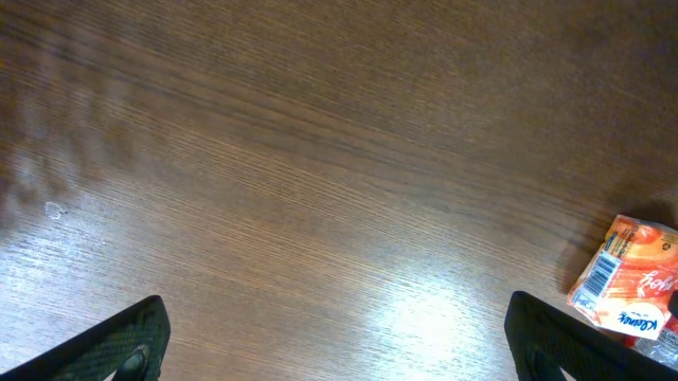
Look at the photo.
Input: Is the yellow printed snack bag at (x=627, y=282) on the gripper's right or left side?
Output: Right
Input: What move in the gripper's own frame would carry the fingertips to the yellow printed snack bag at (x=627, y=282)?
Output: Right 0.192 m, down 0.082 m and forward 0.107 m
